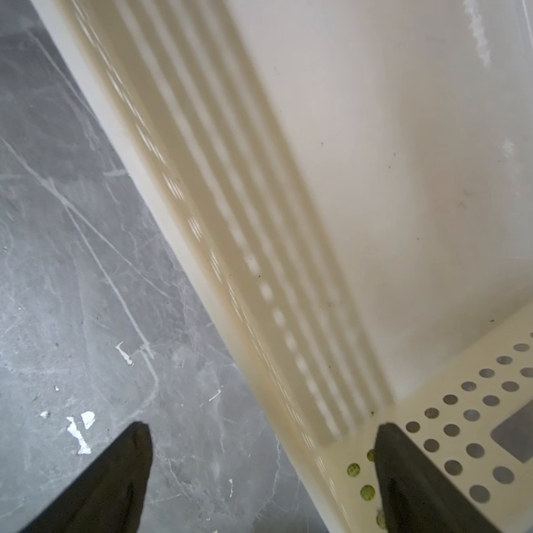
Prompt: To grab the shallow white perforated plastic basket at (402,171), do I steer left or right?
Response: right

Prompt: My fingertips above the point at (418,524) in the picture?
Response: yes

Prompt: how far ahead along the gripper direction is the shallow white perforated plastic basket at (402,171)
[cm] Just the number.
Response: 13.2

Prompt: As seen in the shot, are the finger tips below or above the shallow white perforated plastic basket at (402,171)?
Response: below

